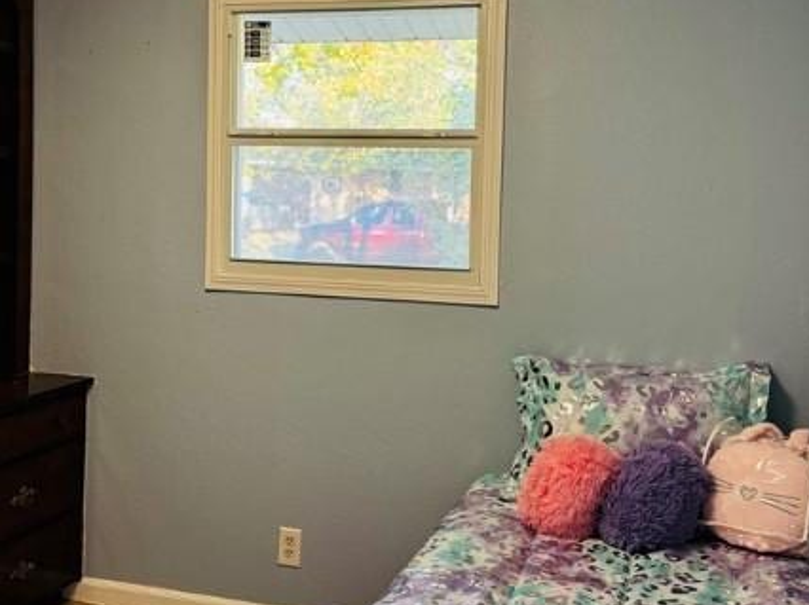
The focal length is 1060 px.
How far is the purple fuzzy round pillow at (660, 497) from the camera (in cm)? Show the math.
Edge pixels: (601, 500), (710, 500)
Real size ≈ 27.5 cm
Size in the image = 710 - 601 = 109 px
Distance from the camera = focal length · real size / size in the image = 1060 · 27.5 / 109 = 267.4 cm
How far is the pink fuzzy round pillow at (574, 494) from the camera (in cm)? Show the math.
Edge pixels: (585, 435), (544, 536)
Real size ≈ 28.6 cm
Size in the image = √((585 - 544)² + (536 - 435)²) = 109 px
Distance from the camera = focal length · real size / size in the image = 1060 · 28.6 / 109 = 278.1 cm
